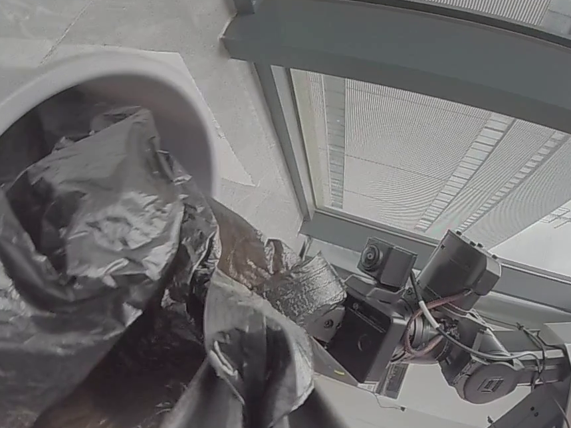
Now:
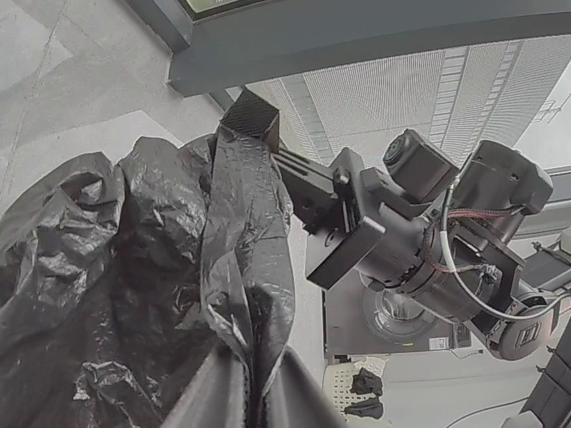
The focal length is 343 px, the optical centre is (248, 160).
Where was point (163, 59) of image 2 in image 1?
[226, 15]
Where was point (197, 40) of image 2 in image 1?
[263, 10]
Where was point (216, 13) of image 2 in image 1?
out of view
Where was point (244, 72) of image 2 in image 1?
[296, 57]
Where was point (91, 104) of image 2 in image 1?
[145, 28]
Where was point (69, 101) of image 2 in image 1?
[126, 17]
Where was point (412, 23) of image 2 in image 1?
[468, 75]
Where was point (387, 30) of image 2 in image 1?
[442, 72]
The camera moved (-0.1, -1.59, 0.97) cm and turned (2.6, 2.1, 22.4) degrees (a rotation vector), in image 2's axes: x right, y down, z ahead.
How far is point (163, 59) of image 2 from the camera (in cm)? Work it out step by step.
In image 1: (226, 15)
Lens distortion: too large to triangulate
Estimated depth ≈ 65.0 cm
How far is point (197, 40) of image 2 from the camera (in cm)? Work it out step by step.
In image 1: (263, 10)
Lens distortion: too large to triangulate
Estimated depth ≈ 66.4 cm
